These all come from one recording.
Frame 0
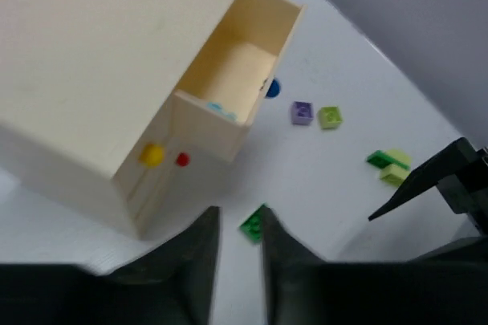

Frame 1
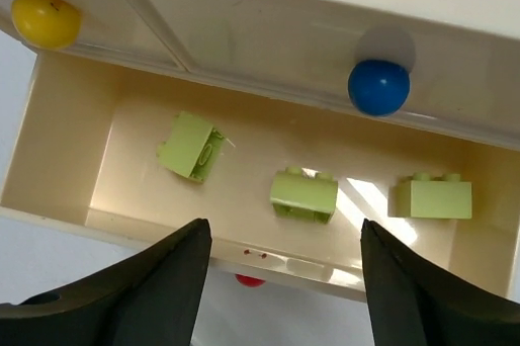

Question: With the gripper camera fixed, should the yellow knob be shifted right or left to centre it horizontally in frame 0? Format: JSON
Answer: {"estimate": "right"}

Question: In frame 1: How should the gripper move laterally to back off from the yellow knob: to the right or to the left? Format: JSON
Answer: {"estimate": "right"}

